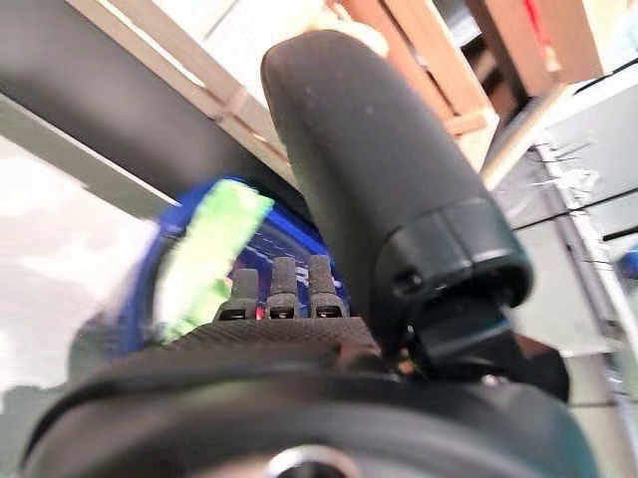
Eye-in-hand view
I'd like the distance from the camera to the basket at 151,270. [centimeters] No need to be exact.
roughly 32cm
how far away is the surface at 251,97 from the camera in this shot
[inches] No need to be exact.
roughly 13in
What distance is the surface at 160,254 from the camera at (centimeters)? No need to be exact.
roughly 33cm
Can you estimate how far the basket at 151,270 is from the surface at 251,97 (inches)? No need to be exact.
roughly 9in
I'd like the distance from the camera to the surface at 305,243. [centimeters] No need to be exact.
roughly 53cm
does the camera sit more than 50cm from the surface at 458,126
yes
